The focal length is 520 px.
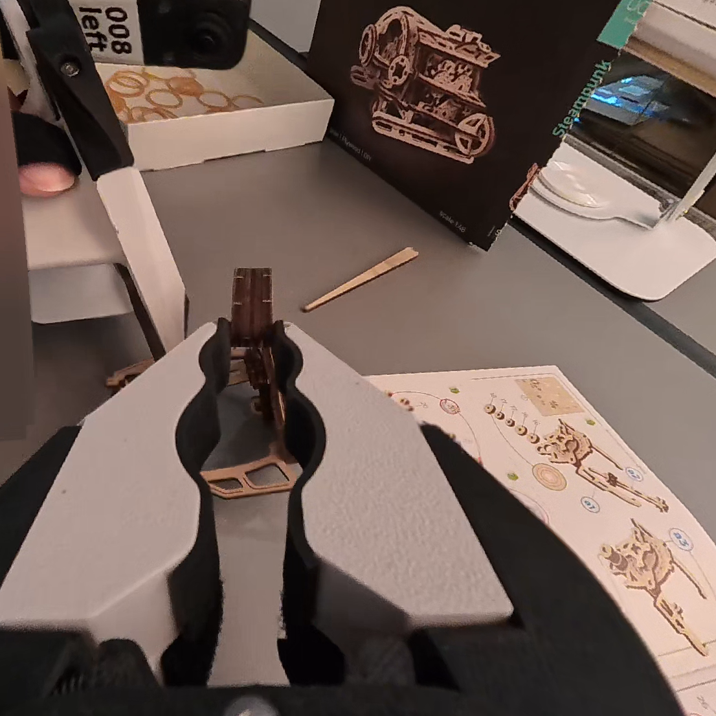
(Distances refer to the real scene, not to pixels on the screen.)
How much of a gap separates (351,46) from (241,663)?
1.266 feet

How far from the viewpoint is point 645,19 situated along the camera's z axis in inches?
12.88

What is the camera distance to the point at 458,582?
7.1 centimetres

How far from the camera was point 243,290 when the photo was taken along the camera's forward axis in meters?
0.151

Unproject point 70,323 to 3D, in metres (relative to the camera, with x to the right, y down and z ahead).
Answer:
(-0.140, -0.016, 0.229)

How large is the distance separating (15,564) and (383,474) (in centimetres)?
5.5

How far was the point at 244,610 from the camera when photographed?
18.0 cm

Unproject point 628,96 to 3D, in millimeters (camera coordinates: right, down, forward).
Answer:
(1296, -1308, 2988)

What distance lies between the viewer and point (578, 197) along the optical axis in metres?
0.465

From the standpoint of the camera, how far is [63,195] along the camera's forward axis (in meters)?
0.165

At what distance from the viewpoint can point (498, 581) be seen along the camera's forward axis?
0.072m

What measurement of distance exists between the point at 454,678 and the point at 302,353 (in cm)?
7.0

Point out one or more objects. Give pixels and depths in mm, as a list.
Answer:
- dark kit box [479, 47]: 327 mm

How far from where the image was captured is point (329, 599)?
0.230 ft

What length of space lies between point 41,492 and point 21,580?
15 mm
